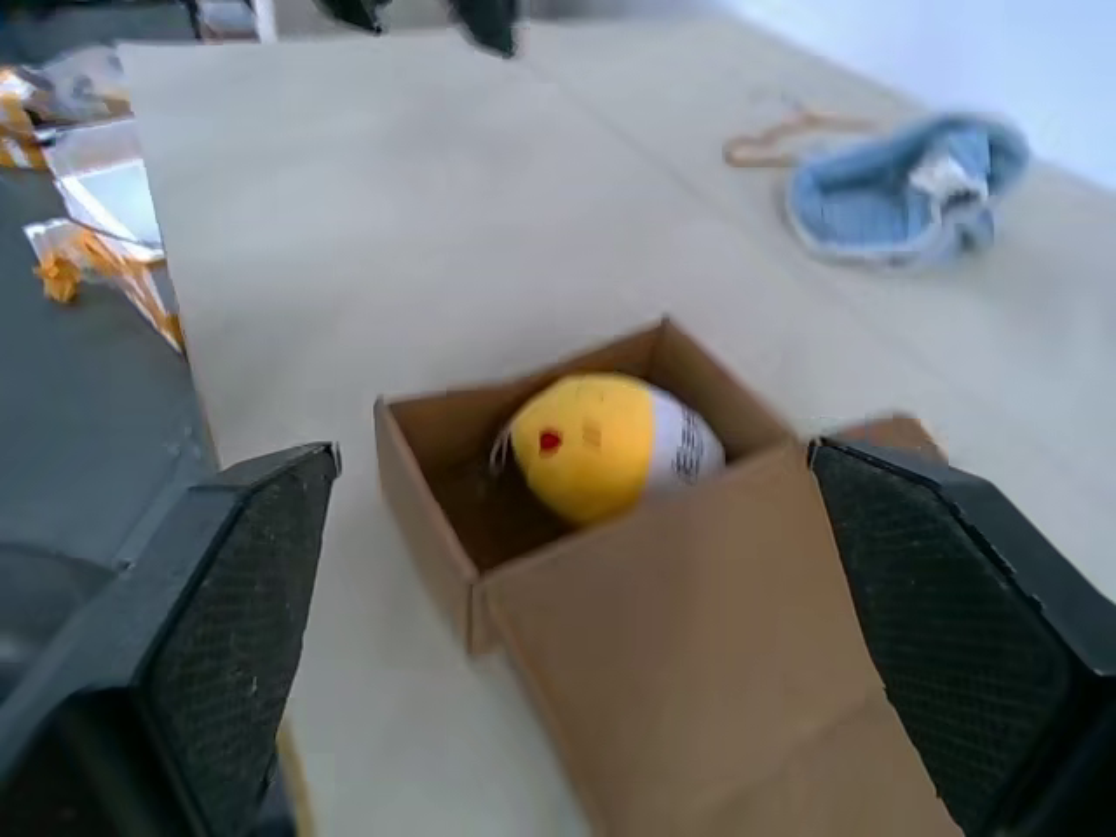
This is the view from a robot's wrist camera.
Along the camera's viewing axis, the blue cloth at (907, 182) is 504 mm out.
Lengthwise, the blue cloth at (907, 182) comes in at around 172 mm.
